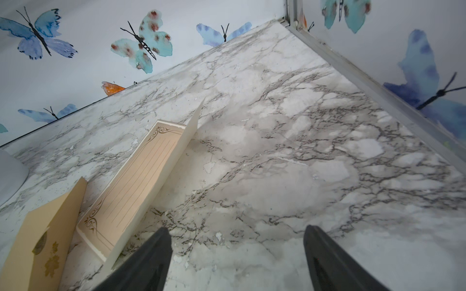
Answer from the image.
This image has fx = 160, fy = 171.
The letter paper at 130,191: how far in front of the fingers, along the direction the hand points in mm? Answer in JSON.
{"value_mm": 113}

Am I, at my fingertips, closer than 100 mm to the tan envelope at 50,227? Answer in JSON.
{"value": false}

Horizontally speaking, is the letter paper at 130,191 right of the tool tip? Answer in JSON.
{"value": false}

